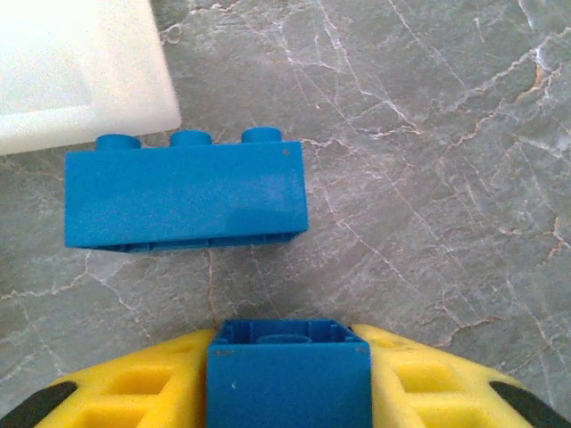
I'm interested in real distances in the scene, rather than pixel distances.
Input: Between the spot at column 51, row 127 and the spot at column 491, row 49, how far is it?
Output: roughly 5.1 in
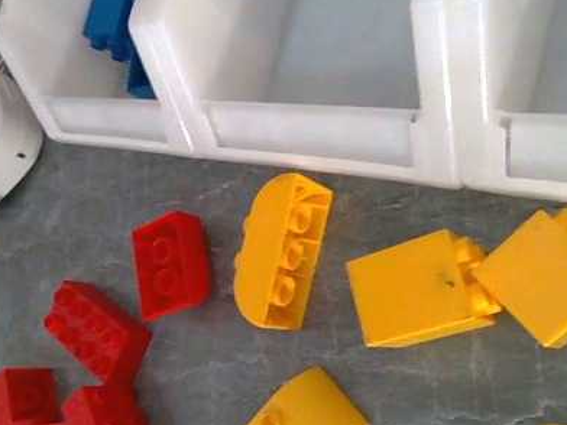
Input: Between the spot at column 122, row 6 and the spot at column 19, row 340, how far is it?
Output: roughly 8.7 in
